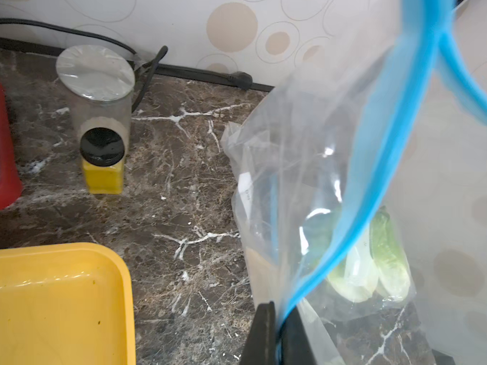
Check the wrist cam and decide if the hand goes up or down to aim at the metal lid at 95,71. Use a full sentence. For the jaws to point directly at the metal lid at 95,71, the camera frame direction is up.
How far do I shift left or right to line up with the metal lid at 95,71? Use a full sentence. To be in line with the metal lid at 95,71, the fingertips should slide 193 mm to the left.
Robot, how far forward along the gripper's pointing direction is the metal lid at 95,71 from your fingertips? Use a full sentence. Counting only the direction the gripper points, the metal lid at 95,71 is ahead of the jaw tips by 218 mm.
